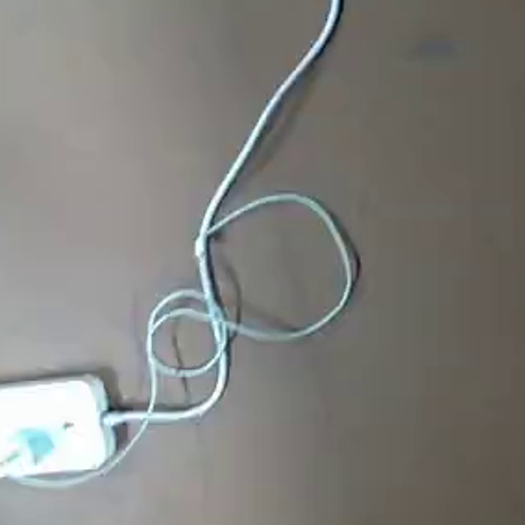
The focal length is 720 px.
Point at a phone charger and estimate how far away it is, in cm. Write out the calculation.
Location: (30, 427)
Edge pixels: (14, 382), (24, 476)
Apparent span = √((24 - 14)² + (476 - 382)²) = 95 px
True span ≈ 9.6 cm
Depth = focal length × true span / apparent span = 720 × 9.6 / 95 = 72.8 cm
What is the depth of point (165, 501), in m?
0.729
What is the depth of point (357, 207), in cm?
64.9
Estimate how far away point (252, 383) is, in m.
0.694
